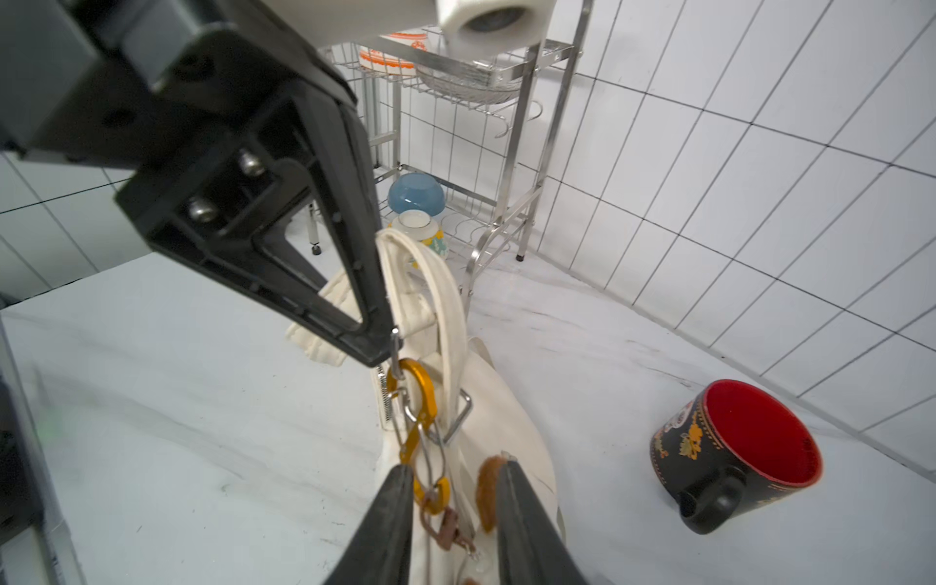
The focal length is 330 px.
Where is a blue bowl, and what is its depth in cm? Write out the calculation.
Pixel: (414, 191)
Edges: (389, 191), (444, 195)
Size in pixels = √((444 - 389)² + (195 - 191)²) = 55 px
True size ≈ 10.3 cm
Depth = focal length × true size / size in pixels = 330 × 10.3 / 55 = 61.8 cm
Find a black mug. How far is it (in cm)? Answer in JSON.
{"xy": [719, 461], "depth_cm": 31.8}
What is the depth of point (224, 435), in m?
0.374
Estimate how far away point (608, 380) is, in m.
0.479
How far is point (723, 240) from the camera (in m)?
0.479
